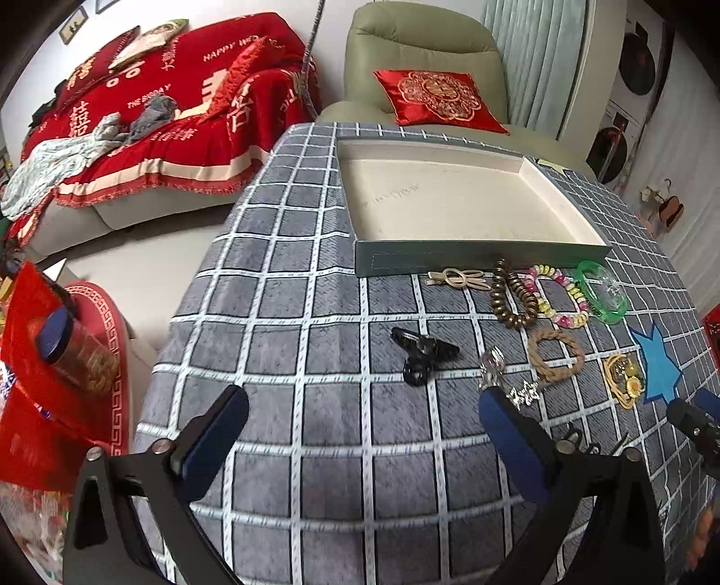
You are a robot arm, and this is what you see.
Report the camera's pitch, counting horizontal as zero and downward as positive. 52 deg
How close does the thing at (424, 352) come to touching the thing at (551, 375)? 5.5 centimetres
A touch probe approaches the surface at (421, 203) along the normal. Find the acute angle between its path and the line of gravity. 1 deg
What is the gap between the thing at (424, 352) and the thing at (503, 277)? 4.7 centimetres
